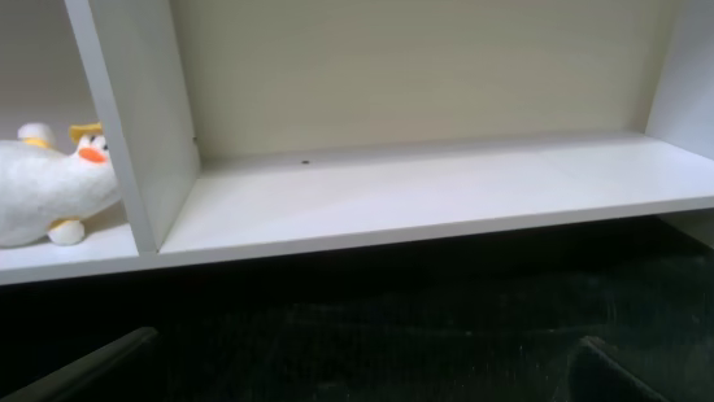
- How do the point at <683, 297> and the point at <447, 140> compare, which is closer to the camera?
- The point at <683, 297>
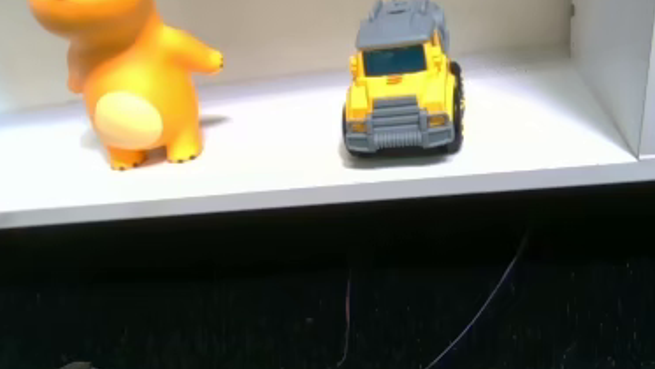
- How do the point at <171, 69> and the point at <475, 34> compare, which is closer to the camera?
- The point at <171, 69>
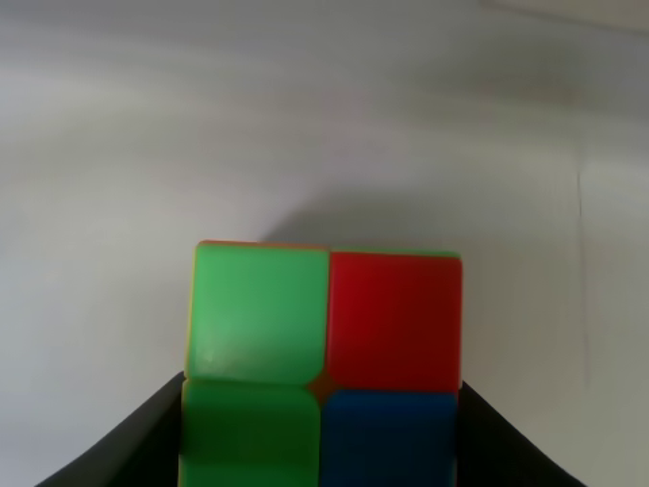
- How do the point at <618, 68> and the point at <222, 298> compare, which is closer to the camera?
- The point at <222, 298>
